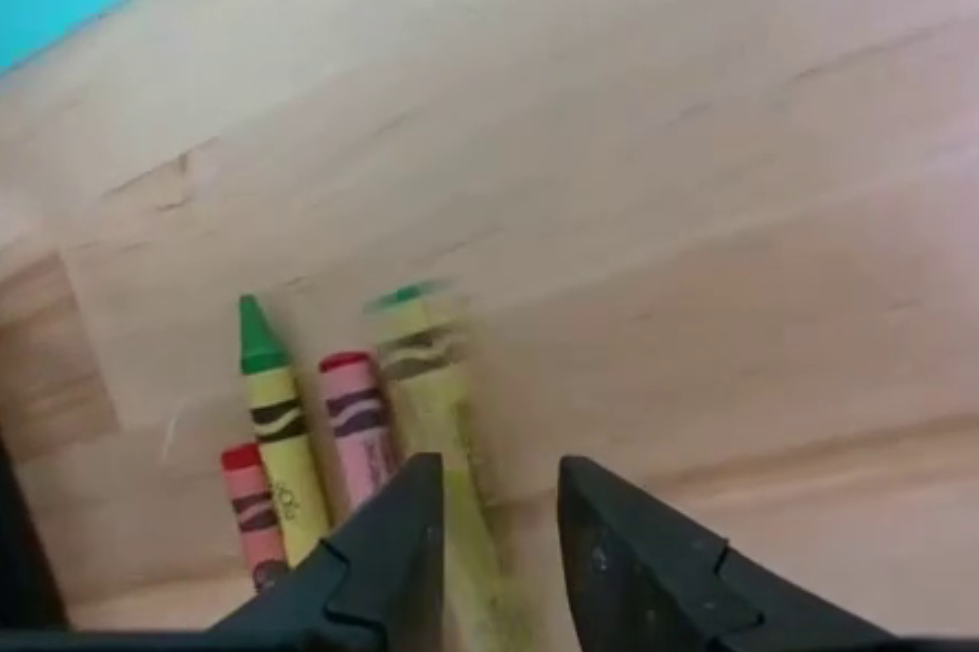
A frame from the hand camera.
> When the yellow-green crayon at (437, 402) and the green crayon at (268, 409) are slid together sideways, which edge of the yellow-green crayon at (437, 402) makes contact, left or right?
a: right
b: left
b
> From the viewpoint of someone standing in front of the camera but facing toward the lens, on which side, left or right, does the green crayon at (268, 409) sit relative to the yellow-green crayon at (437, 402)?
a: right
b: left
a
